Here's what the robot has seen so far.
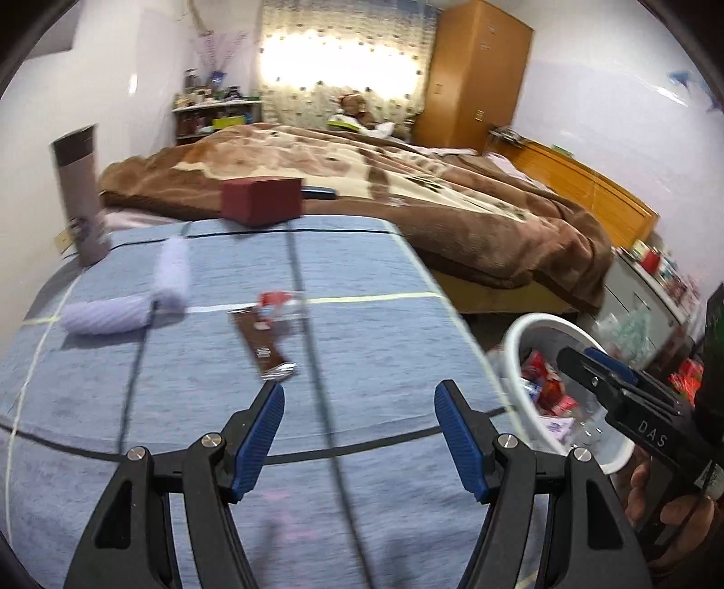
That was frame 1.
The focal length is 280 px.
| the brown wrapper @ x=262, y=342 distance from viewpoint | 225 mm |
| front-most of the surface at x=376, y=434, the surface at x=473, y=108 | the surface at x=376, y=434 |
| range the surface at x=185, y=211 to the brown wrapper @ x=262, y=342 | 422 mm |
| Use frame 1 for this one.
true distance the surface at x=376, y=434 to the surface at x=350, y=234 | 291 mm |
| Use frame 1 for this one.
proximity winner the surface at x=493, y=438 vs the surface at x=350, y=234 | the surface at x=493, y=438 |
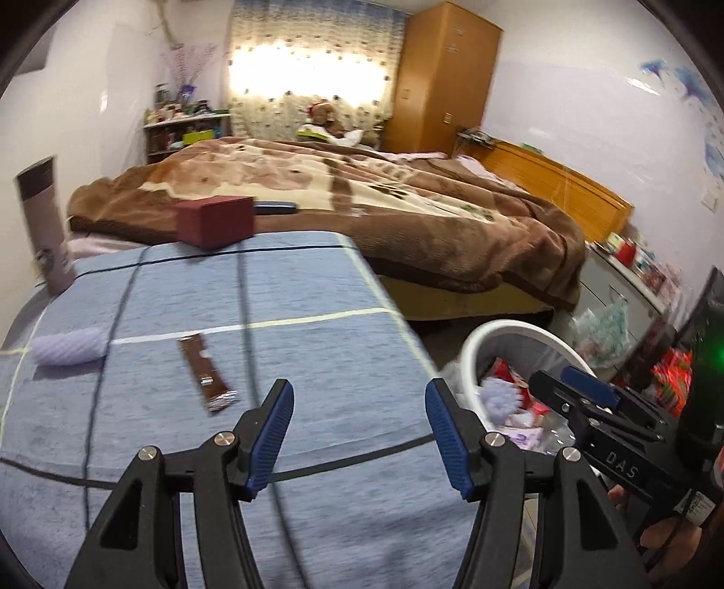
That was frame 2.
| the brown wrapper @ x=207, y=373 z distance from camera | 209 mm |
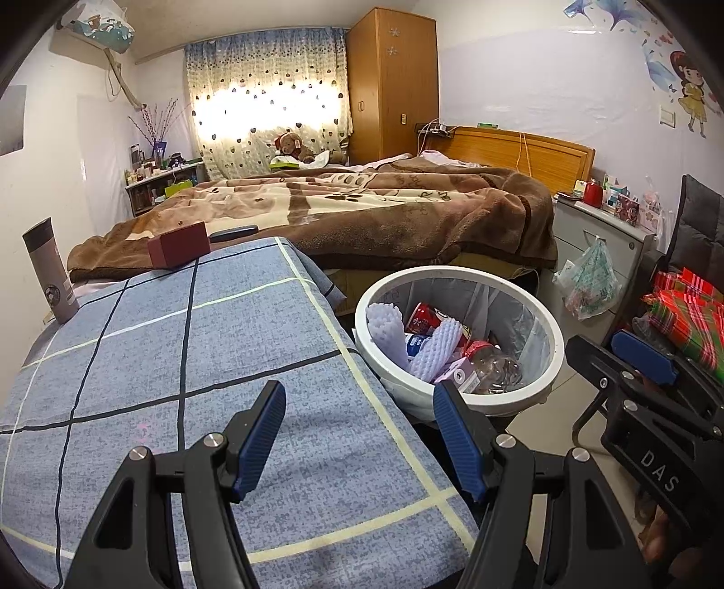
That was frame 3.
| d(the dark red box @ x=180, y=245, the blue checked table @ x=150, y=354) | 255 mm |
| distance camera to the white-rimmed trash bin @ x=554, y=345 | 241 mm |
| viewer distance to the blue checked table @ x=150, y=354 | 251 mm |
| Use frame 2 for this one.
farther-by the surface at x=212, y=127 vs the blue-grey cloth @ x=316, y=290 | 1301 mm |
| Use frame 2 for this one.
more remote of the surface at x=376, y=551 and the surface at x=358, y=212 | the surface at x=358, y=212 |
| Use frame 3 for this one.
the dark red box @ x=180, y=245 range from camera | 422 mm |
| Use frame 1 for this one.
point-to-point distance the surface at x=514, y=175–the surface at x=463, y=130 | 593 mm |
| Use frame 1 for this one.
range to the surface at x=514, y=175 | 1374 mm |
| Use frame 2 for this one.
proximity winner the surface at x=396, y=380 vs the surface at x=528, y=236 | the surface at x=396, y=380 |
